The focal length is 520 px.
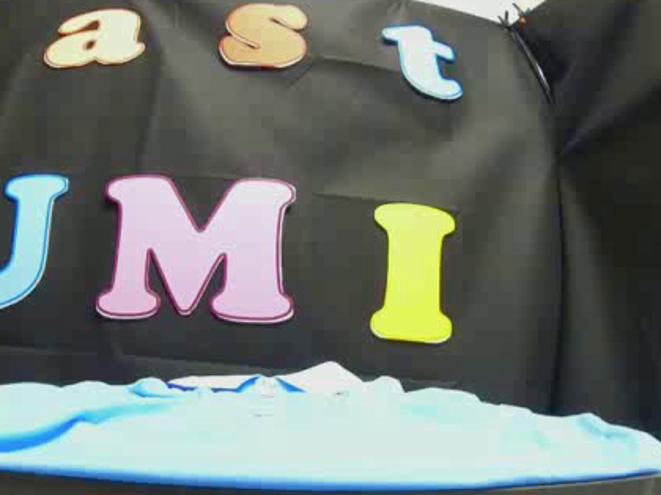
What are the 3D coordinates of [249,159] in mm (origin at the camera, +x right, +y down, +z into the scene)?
(-151, -205, 1006)

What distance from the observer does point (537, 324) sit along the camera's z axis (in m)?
1.005

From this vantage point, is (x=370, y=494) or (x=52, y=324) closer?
(x=370, y=494)

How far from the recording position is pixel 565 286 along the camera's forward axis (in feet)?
3.352

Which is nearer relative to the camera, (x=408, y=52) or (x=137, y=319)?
(x=137, y=319)

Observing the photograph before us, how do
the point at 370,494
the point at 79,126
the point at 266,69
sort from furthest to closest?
the point at 266,69 > the point at 79,126 > the point at 370,494

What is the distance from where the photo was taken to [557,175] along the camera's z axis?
3.648ft

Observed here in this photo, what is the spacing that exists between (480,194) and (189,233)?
0.604 meters

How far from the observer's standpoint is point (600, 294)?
3.118ft

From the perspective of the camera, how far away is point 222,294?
2.993 feet

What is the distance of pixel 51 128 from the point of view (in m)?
0.934

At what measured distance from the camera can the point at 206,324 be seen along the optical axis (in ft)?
2.919

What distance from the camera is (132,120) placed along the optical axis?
98.0 cm

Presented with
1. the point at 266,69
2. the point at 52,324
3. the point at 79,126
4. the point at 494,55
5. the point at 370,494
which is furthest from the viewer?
the point at 494,55

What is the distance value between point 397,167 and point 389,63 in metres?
0.324

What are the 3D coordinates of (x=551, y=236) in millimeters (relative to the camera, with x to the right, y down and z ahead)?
(478, -56, 1061)

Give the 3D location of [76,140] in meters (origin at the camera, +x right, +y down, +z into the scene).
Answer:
(-0.485, -0.278, 0.939)

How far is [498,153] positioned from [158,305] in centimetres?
81.6

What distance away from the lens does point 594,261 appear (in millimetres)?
982

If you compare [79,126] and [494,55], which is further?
[494,55]

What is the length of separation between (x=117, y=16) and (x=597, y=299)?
4.122 ft

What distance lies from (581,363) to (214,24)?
1140mm

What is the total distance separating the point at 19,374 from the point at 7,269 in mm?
231
